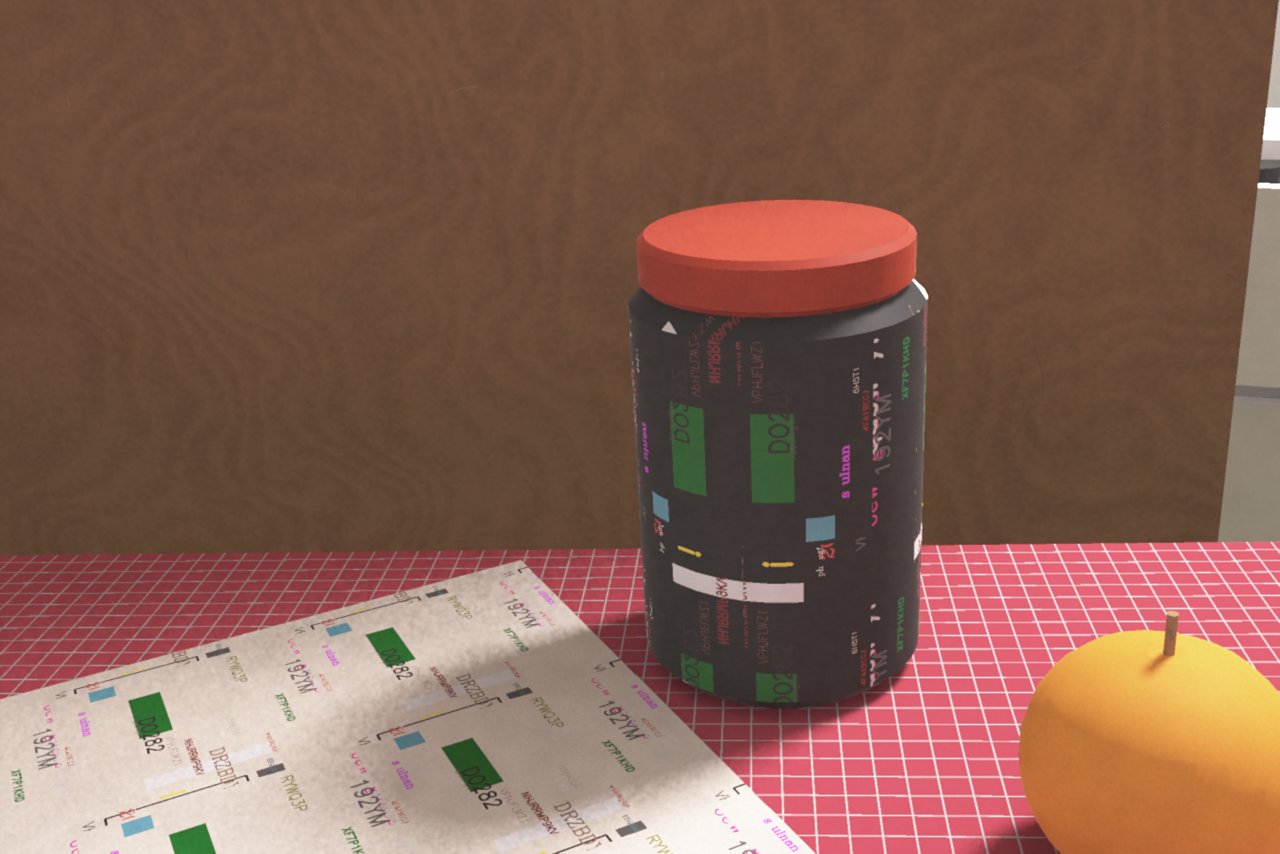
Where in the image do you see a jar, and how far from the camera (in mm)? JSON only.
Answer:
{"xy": [780, 447], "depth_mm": 358}

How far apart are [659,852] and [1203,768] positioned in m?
0.129

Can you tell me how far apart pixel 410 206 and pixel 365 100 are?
0.153 ft

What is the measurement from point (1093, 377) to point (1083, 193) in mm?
80

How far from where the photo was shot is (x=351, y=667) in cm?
42.8

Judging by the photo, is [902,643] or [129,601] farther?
[129,601]

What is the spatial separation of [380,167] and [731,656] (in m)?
0.288

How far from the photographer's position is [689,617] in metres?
0.389

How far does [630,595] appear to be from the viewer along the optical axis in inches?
18.23

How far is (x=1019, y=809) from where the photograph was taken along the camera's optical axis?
1.135 ft

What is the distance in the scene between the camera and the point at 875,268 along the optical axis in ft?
1.155

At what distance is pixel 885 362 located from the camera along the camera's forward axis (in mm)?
359

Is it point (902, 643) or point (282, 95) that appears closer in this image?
point (902, 643)

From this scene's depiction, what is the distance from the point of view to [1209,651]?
0.307m

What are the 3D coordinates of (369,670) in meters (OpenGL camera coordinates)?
(-0.084, -0.076, -0.425)

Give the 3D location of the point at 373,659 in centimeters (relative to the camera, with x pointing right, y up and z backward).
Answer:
(-8.4, -7.4, -43.2)

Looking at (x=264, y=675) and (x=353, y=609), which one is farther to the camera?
(x=353, y=609)

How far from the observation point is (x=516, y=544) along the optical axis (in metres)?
0.631
